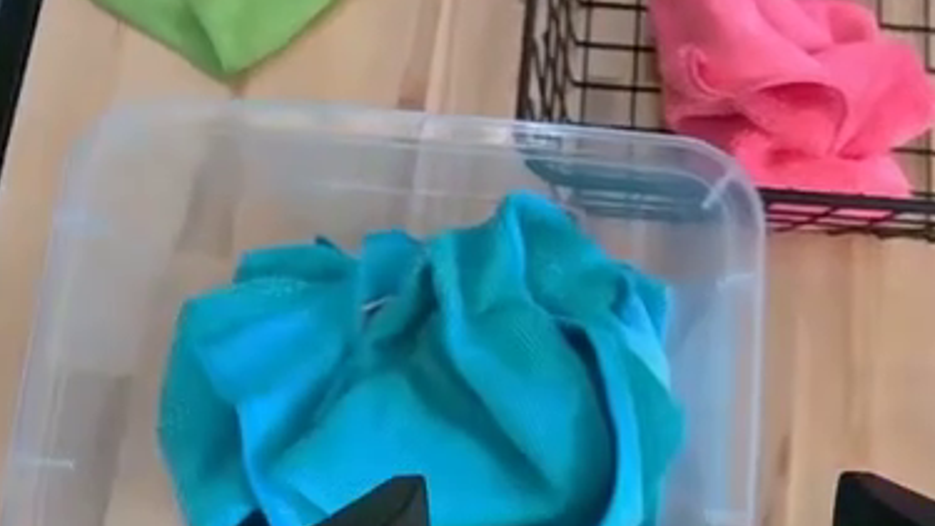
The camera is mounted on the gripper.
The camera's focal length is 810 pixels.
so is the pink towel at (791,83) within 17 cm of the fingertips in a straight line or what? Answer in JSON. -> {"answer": false}
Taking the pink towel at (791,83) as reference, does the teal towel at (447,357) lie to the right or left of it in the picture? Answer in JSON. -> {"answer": "left"}
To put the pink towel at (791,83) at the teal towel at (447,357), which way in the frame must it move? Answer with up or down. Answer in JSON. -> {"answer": "down"}
